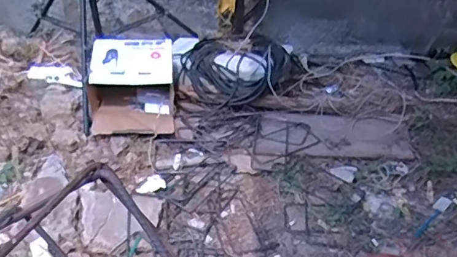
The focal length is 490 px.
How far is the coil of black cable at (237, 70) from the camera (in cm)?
148.8
